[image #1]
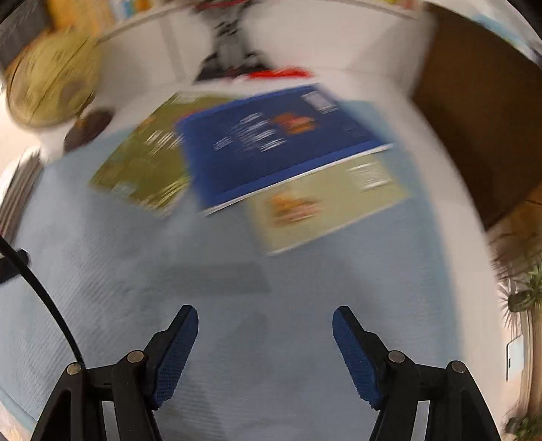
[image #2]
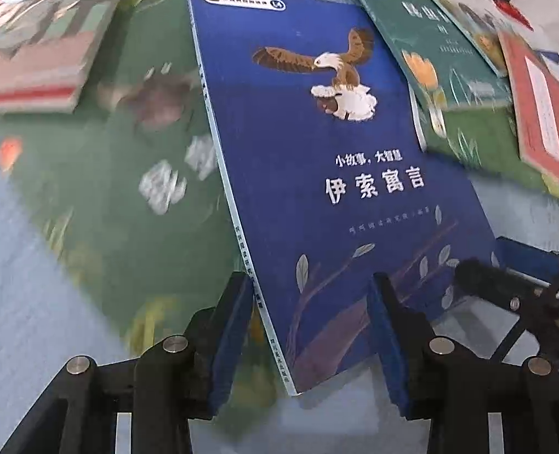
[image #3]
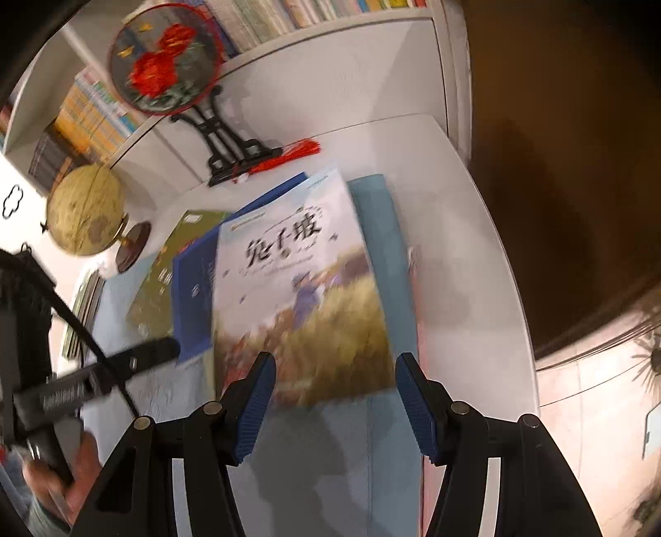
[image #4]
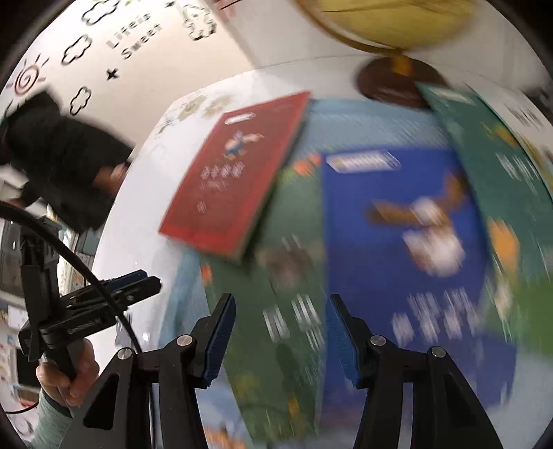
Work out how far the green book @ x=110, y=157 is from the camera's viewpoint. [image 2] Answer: The green book @ x=110, y=157 sits about 135 millimetres away.
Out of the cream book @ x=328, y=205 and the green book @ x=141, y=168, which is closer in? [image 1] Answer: the cream book
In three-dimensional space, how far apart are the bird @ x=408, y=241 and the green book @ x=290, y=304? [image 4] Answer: Around 98 millimetres, point to point.
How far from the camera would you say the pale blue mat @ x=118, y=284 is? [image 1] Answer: Roughly 178 millimetres from the viewpoint.
